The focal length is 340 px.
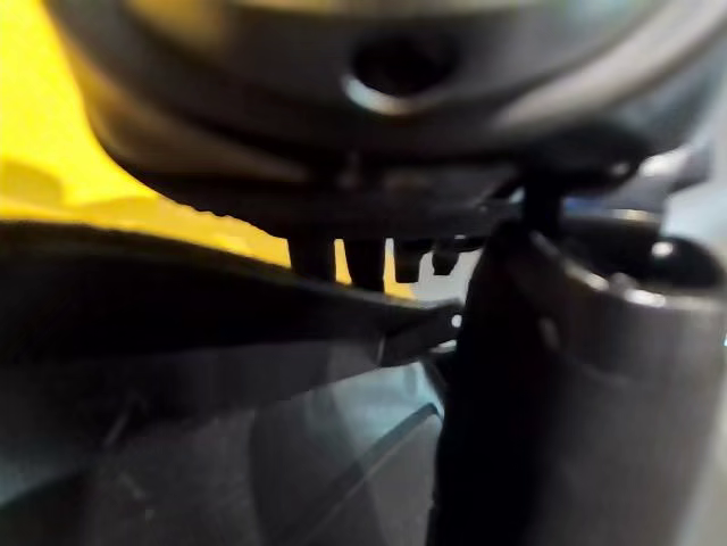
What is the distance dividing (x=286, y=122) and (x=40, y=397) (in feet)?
0.23

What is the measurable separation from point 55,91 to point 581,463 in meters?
0.18

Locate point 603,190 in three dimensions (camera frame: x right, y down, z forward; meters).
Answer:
(0.035, -0.016, 0.052)

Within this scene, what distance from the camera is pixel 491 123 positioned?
0.148 ft

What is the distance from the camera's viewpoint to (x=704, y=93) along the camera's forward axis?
0.04 metres

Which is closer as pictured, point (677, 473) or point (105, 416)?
point (677, 473)

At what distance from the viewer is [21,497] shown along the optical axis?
6.9 centimetres

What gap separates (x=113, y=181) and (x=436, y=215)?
12.6 centimetres

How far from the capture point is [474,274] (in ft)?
0.21

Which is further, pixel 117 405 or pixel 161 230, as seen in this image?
pixel 161 230

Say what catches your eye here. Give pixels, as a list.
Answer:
- housing (227,432)

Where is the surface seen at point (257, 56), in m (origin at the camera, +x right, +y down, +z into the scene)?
(-0.014, -0.027, 0.039)

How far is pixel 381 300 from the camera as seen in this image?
0.10 m

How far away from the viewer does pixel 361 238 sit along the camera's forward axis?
3.20 inches

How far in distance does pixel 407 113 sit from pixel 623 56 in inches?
1.02

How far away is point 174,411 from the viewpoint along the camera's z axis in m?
0.08

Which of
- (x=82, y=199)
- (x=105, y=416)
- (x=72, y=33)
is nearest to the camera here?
(x=72, y=33)

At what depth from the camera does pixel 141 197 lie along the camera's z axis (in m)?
0.13
